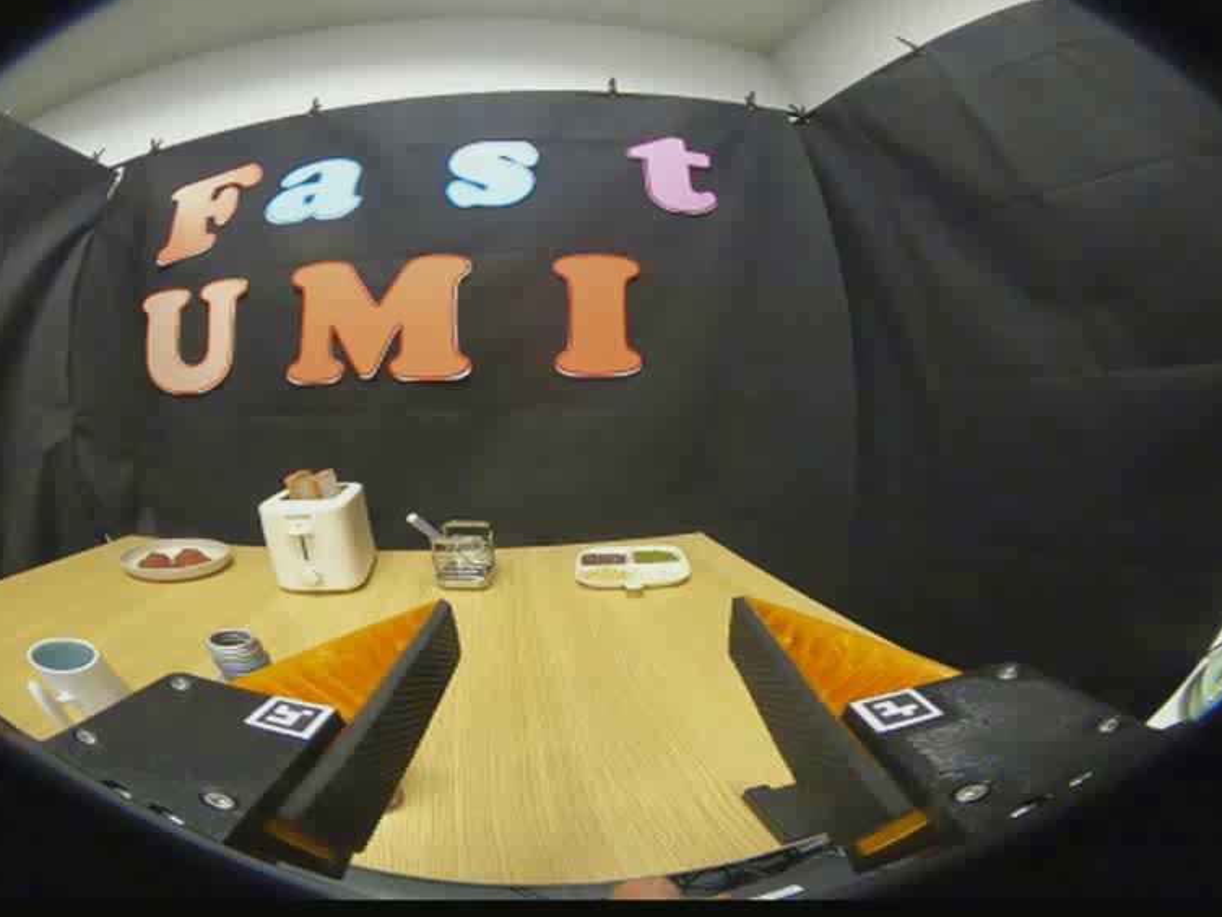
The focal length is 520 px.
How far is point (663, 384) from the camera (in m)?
1.01
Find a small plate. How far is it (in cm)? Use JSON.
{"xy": [176, 560], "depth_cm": 72.8}
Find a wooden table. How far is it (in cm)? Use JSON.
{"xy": [563, 729], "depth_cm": 36.2}
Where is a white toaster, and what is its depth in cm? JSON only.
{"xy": [317, 535], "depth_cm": 69.0}
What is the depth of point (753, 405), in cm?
102.0
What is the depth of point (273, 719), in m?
0.07
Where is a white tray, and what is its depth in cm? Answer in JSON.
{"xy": [632, 566], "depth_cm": 77.0}
